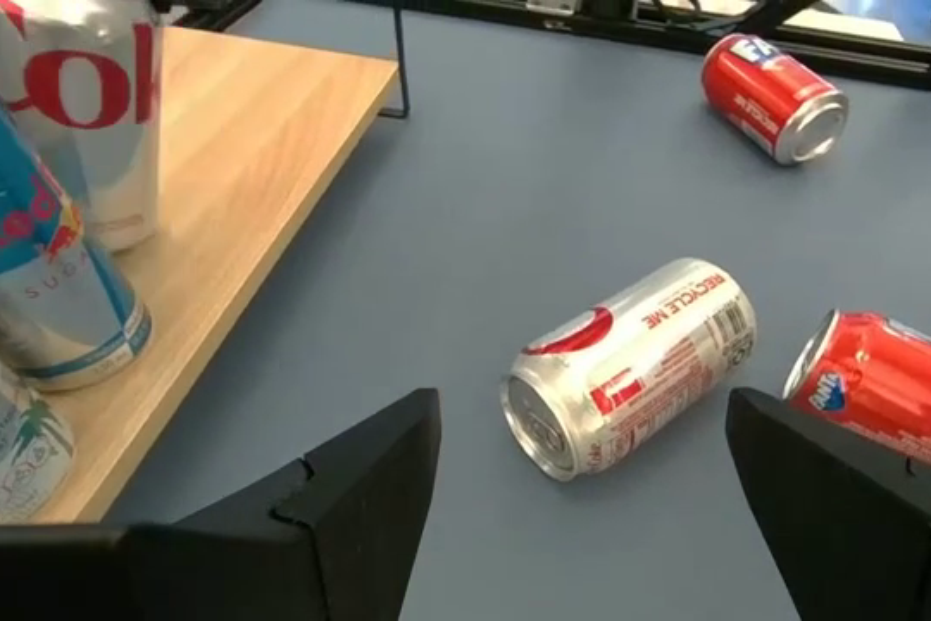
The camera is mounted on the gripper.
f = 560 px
**Question:** If the true camera distance of the silver-and-red can seen at (787, 106) were mistakenly recorded as the distance of the silver canned beverage seen at (609, 376), would the recorded value for the silver canned beverage seen at (609, 376) be too low or too high?
**Answer:** too high

**Question:** If the aim is to nudge the silver-and-red can seen at (787, 106) so it ends up nearer the silver canned beverage seen at (609, 376), should the gripper contact the silver-and-red can seen at (787, 106) on its right or left side from the camera's perspective?
**Answer:** right

**Question:** Which direction of camera yaw, left or right, would take the silver-and-red can seen at (787, 106) farther from the middle of the image?
**Answer:** left

**Question:** If you ran a tape measure from the lens to each object, which of the silver-and-red can seen at (787, 106) or the silver canned beverage seen at (609, 376) would give the smaller reading?
**Answer:** the silver canned beverage

**Question:** If the items were numbered upward starting from the bottom of the picture, which of the silver-and-red can seen at (787, 106) or the silver canned beverage seen at (609, 376) gets the smaller number?
**Answer:** the silver canned beverage

**Question:** To narrow the gap between the silver-red can seen at (66, 52) and the silver canned beverage seen at (609, 376) by nudging only the silver canned beverage seen at (609, 376), which side of the silver canned beverage seen at (609, 376) do you touch, right or left, in the camera's view?
**Answer:** right

